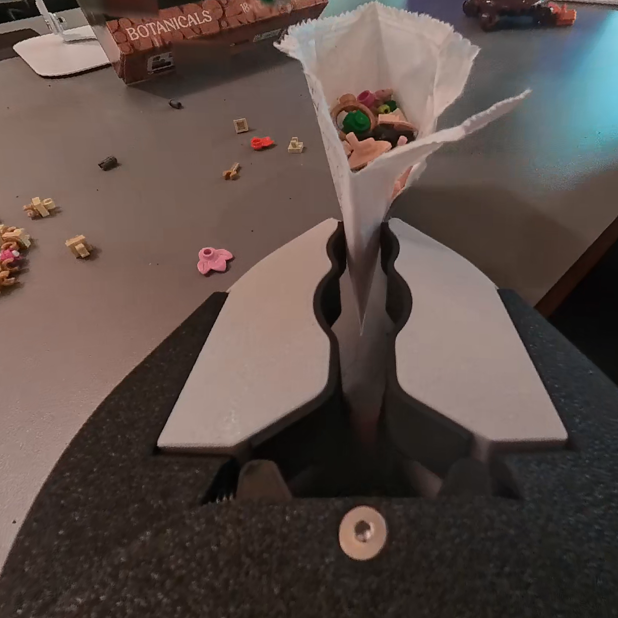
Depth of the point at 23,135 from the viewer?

12.1 in

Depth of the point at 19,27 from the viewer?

21.2 in

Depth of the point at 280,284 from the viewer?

3.9 in

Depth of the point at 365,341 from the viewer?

6.0 in

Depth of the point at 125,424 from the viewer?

3.0 in

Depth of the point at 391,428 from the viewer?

3.2 in

